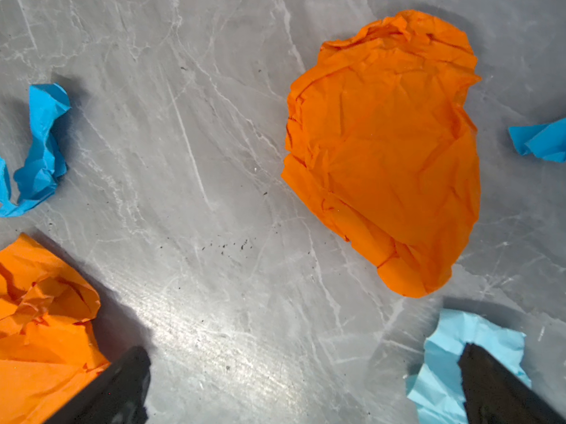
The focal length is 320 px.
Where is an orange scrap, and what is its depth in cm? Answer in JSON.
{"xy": [382, 159], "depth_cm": 14.0}
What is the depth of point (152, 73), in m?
0.172
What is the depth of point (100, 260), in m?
0.176
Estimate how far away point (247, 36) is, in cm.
16.8
